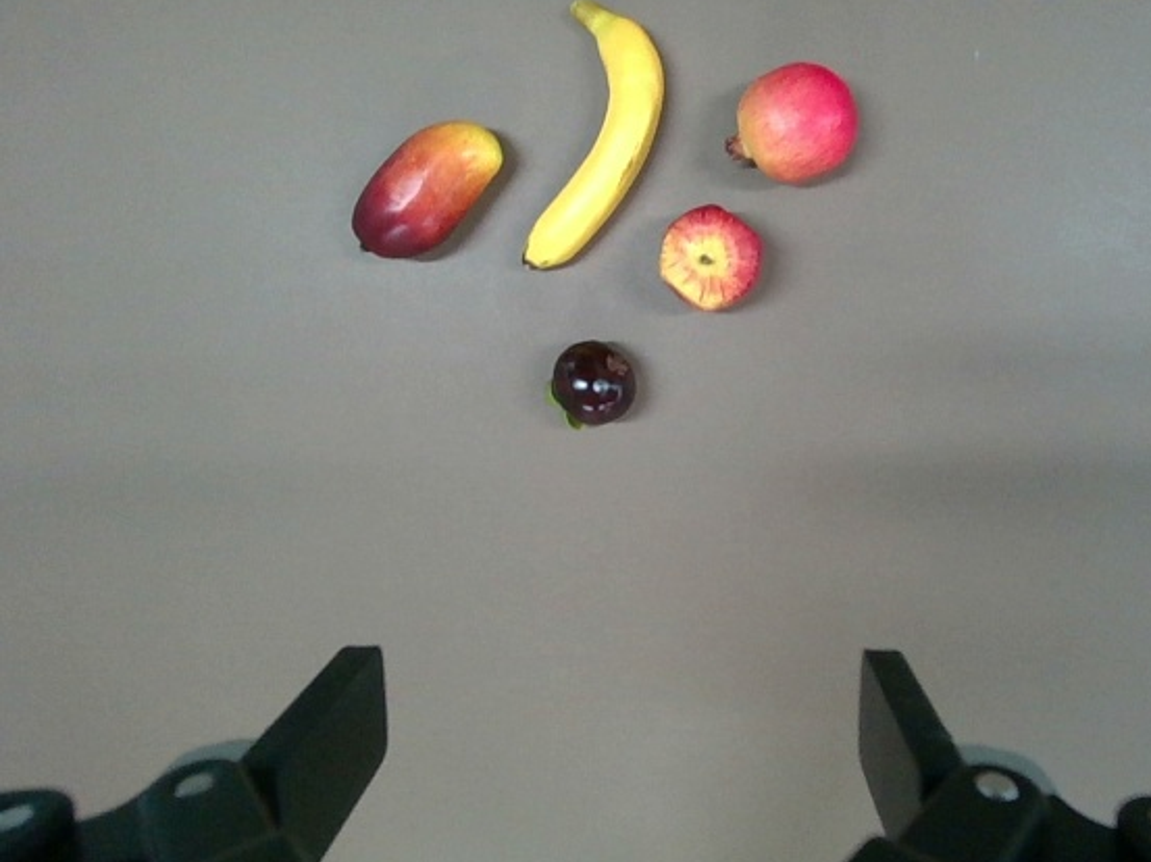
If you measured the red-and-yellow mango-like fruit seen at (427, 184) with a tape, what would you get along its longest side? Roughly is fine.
12 centimeters
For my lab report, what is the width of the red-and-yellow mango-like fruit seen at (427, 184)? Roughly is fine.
6 centimeters
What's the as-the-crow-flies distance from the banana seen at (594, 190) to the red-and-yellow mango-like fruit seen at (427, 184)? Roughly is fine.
12 centimeters
